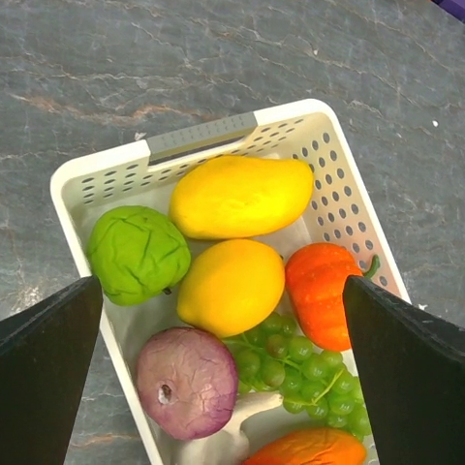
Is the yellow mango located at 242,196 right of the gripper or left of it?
right
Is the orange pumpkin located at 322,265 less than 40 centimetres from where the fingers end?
yep
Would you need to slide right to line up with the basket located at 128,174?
nope
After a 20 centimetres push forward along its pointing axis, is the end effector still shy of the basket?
nope
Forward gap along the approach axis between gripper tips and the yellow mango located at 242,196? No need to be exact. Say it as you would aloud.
fourteen centimetres
